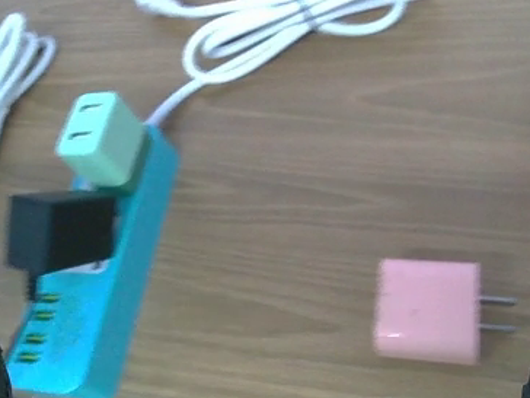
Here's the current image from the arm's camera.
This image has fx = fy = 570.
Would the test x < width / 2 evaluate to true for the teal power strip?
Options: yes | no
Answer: yes
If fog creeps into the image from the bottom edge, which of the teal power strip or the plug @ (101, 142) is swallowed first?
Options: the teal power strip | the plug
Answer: the teal power strip
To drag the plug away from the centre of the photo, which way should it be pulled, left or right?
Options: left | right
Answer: left
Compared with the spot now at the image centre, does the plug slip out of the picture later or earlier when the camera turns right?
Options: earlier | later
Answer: earlier
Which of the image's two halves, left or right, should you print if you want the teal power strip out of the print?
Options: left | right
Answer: right
